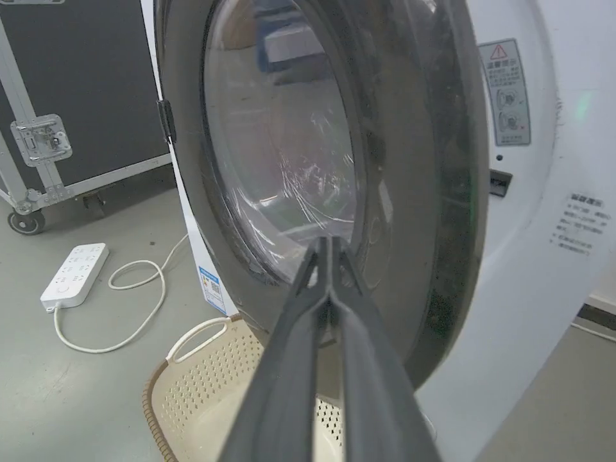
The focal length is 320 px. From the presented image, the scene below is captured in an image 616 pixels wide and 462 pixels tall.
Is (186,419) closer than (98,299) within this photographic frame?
Yes

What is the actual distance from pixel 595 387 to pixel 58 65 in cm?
152.9

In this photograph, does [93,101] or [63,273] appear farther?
[93,101]

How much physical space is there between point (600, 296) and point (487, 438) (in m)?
0.573

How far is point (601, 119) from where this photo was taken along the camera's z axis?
0.191 metres

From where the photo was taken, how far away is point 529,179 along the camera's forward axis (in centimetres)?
24.5

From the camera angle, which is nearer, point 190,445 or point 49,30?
point 190,445

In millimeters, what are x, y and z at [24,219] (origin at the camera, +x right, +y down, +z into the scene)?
(-941, -37, 1044)

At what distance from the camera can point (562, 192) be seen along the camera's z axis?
22.2 cm

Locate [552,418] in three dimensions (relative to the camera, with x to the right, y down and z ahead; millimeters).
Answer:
(457, 351, 549)

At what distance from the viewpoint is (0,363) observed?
0.659m

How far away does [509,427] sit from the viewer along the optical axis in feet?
1.773

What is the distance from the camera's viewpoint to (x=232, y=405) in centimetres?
57.8

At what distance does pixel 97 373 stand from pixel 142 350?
0.291ft

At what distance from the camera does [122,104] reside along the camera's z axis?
1040 mm

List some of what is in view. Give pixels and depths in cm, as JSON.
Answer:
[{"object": "washer", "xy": [553, 269], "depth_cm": 24.8}]

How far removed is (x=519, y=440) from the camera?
52.1 cm

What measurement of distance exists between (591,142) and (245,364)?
611mm
